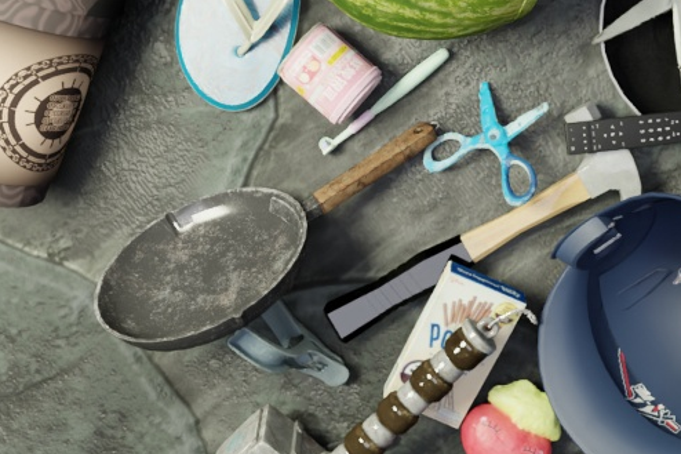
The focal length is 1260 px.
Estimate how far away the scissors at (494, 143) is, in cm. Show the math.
Edges: (426, 149), (534, 194)
True size across the line of sight ≈ 11.0 cm
Apparent size = √((534 − 426)² + (194 − 149)²) = 117 px
Depth = focal length × true size ÷ apparent size = 1260 × 11.0 ÷ 117 = 118.5 cm
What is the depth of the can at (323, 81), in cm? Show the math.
Edges: (297, 42), (363, 101)
True size across the line of sight ≈ 8.3 cm
Apparent size = √((363 − 297)² + (101 − 42)²) = 89 px
Depth = focal length × true size ÷ apparent size = 1260 × 8.3 ÷ 89 = 117.5 cm
